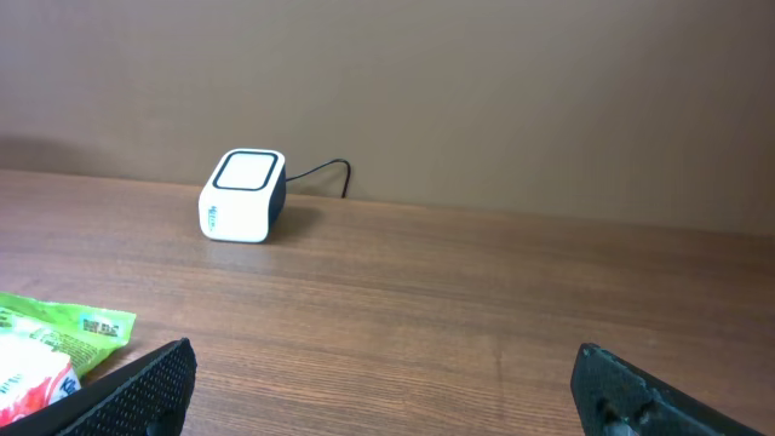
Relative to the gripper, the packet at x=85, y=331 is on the left.
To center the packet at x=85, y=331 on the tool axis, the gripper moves 25 centimeters to the left and 15 centimeters down.
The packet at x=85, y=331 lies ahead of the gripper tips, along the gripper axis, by 18 centimeters.
